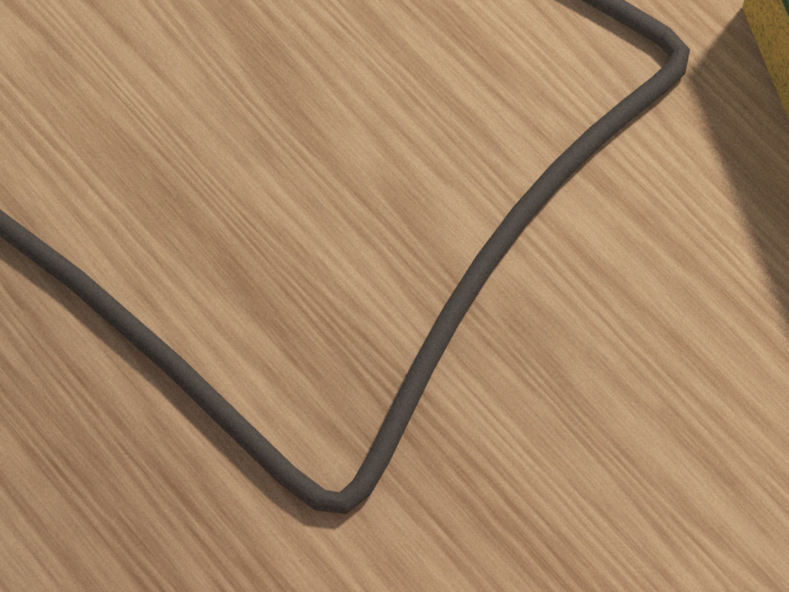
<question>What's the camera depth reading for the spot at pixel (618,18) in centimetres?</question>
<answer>60.9 centimetres</answer>
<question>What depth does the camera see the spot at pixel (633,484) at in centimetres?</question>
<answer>55.3 centimetres</answer>
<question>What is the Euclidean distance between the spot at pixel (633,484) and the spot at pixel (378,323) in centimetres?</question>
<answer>8.3 centimetres</answer>
